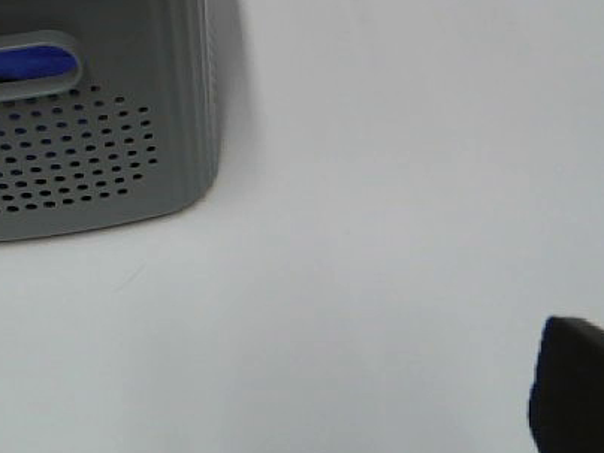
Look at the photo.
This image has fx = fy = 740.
The grey perforated basket at (20, 151) is how far from the camera? In centimeters, please. 37.1
How far are the surface at (389, 332) and the grey perforated basket at (20, 151) from each other? In centimeters, please. 21.9
Can you tell how far the surface at (401, 66) is from the camera? In centimeters, please. 54.3
the camera and the surface at (242, 91) more than 100 cm apart? No.
How much further from the lens than the surface at (389, 332) is the surface at (340, 130)? In centimeters, please. 9.2
How far is the surface at (325, 248) from where the picture was taken? In centimeters, please. 44.5
depth from camera for the surface at (76, 222)
In centimeters, please. 43.0
How far is the surface at (480, 251) from where the picture was taken? In centimeters, please. 44.5
